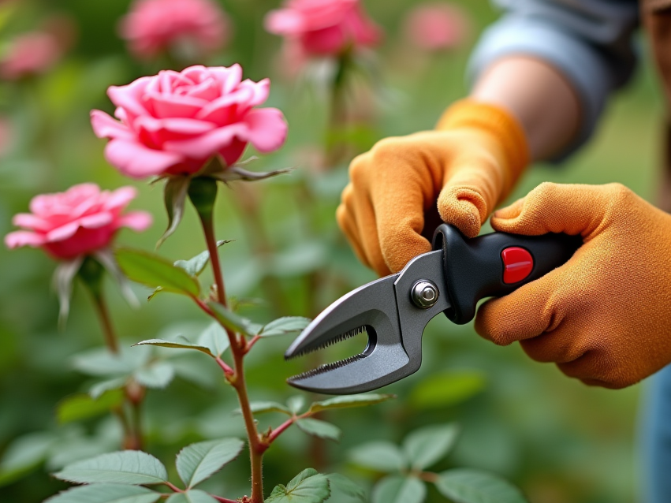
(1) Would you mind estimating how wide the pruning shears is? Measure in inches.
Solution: About 1.9 inches
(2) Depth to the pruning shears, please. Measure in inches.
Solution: About 19.5 inches
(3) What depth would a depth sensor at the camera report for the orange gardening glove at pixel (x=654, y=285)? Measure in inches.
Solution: About 20.1 inches
